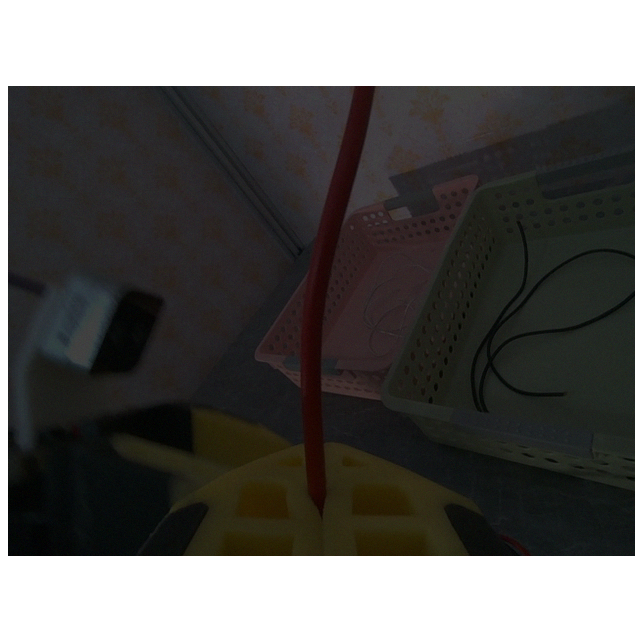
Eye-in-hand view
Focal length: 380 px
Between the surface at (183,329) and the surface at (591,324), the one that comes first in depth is the surface at (591,324).
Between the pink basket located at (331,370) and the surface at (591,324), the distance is 23.4 cm.
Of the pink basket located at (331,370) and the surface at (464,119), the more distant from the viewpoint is the surface at (464,119).
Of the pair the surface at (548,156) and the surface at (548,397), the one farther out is the surface at (548,156).
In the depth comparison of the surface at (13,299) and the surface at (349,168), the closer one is the surface at (349,168).
